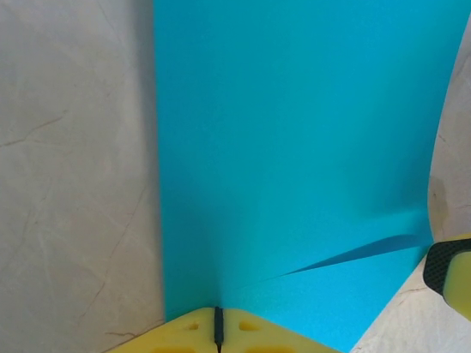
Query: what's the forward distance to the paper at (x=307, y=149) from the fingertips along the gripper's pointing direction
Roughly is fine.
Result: About 2 cm
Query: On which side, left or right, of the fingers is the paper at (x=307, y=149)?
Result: Right
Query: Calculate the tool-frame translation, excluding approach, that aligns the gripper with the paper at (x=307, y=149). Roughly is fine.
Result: 2 cm right; 4 cm up
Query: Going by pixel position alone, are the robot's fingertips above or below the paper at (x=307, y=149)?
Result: Below
